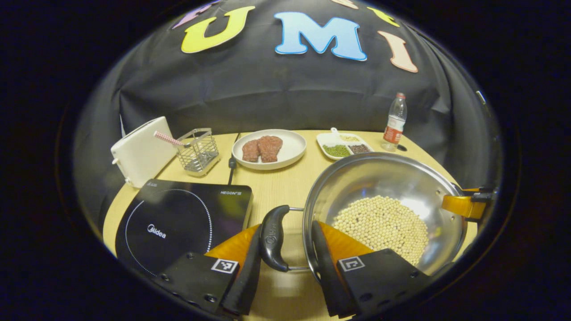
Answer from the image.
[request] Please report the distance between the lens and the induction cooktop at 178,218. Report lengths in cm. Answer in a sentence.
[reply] The distance between the lens and the induction cooktop at 178,218 is 15.7cm.
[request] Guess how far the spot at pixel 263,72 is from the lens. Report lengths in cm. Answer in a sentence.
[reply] The spot at pixel 263,72 lies at roughly 41.9cm from the camera.
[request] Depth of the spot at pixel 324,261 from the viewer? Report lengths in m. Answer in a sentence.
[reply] The range from the camera to the spot at pixel 324,261 is 0.075m.
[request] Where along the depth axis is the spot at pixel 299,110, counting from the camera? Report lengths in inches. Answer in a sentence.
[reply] The spot at pixel 299,110 has a depth from the camera of 20.1in.
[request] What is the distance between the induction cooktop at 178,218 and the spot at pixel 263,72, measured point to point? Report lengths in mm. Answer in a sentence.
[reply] Going straight from the induction cooktop at 178,218 to the spot at pixel 263,72 covers 544mm.
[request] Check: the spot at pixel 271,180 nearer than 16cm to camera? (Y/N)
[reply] N
